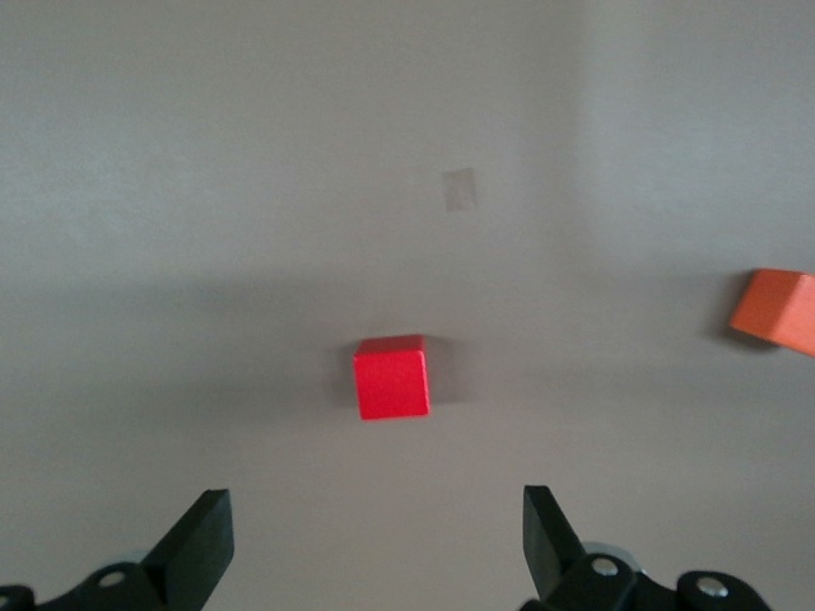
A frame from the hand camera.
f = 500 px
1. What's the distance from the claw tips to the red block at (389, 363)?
7.1 inches
